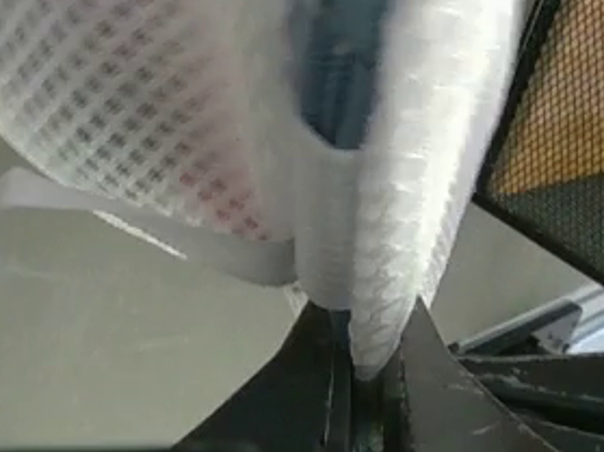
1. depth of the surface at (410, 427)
about 8.4 cm
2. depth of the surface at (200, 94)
about 10.6 cm
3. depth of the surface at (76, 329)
about 28.5 cm
